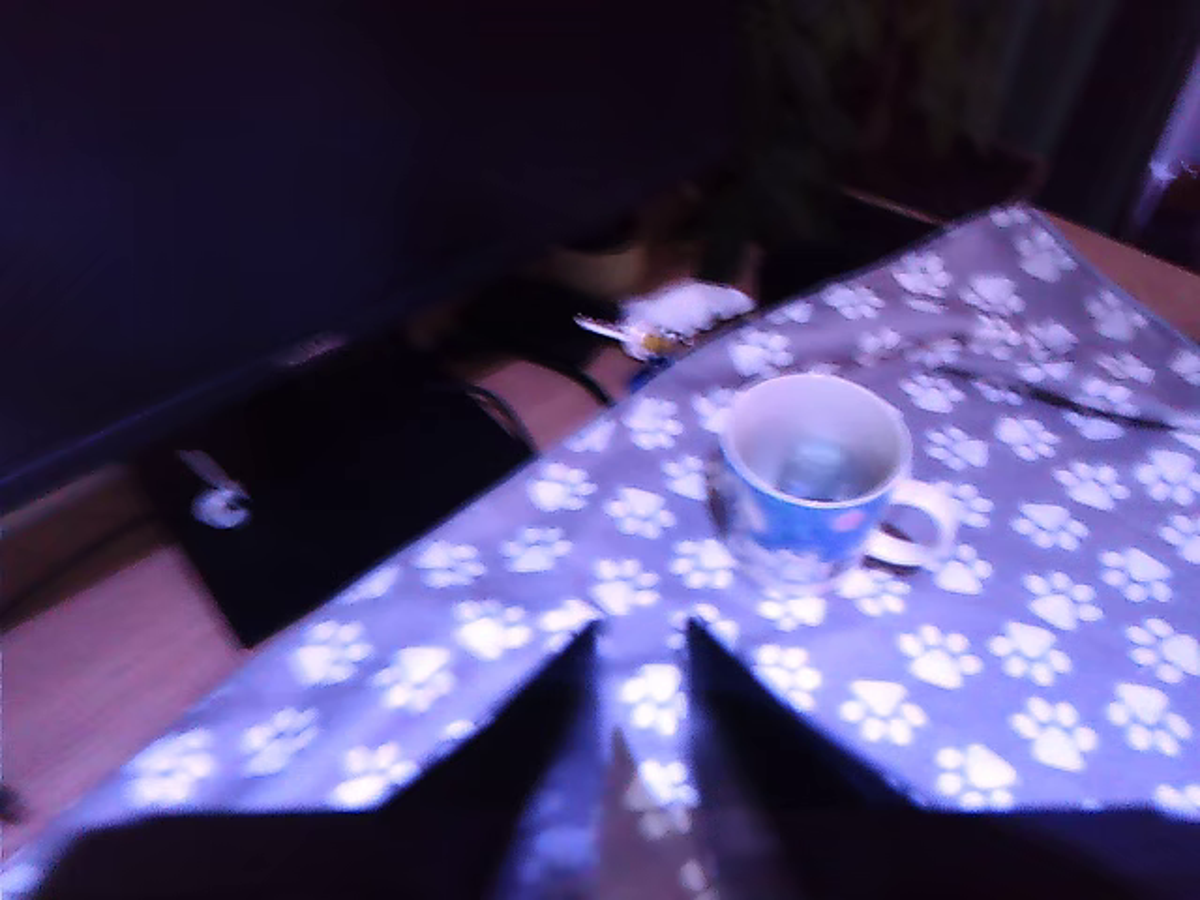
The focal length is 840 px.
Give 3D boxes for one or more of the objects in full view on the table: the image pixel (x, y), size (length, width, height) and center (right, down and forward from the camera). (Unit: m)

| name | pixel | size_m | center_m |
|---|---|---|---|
| blue and white mug | [809, 469] | [0.098, 0.087, 0.078] | [0.103, 0.024, 0.405] |

